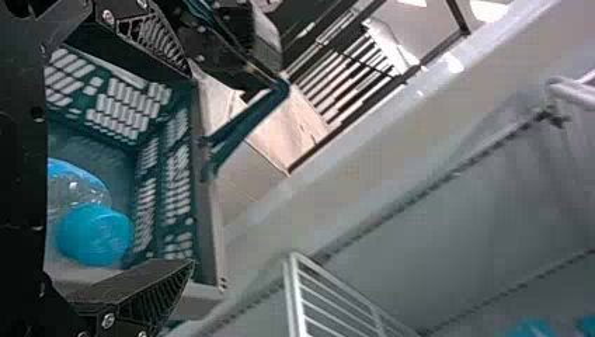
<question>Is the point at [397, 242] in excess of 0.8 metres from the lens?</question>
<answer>No.</answer>
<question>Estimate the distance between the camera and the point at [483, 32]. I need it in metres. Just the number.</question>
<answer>0.259</answer>
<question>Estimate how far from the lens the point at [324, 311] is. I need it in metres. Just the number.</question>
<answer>0.317</answer>
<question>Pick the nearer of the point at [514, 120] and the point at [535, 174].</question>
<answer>point at [514, 120]</answer>
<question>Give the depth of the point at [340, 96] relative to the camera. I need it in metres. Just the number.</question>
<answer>3.473</answer>
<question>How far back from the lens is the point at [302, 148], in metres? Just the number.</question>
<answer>1.726</answer>
